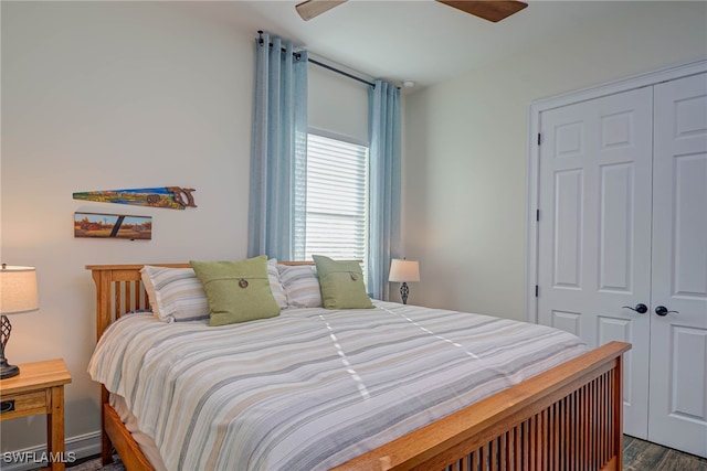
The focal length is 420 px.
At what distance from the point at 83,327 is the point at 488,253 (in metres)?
3.03

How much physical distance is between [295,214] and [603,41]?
2565mm

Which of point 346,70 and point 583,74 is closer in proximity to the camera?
point 583,74

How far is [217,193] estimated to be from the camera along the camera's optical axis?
3.03m

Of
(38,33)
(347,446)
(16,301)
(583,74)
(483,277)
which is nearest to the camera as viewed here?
(347,446)

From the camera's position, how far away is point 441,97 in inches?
159

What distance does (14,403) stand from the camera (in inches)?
73.0

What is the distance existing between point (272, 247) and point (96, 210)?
118cm

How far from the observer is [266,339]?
184 centimetres

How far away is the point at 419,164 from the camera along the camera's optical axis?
422 cm

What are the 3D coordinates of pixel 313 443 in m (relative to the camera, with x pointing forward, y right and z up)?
(0.98, -0.10, -0.49)

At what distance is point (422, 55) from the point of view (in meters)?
3.50

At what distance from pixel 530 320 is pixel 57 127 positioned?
11.5 ft

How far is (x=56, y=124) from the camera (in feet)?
7.87

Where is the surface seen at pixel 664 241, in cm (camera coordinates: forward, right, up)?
(263, 196, -3)

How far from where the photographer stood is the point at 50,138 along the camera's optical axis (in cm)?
238

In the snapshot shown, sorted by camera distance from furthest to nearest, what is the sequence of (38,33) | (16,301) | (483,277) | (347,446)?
1. (483,277)
2. (38,33)
3. (16,301)
4. (347,446)

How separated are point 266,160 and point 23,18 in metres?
1.59

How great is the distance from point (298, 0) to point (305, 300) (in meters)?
2.00

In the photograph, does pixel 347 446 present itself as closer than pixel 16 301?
Yes

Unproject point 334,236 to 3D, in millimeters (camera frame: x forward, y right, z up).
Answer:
(3807, -177, -10)

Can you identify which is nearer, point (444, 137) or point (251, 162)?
point (251, 162)

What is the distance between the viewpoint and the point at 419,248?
4203 millimetres
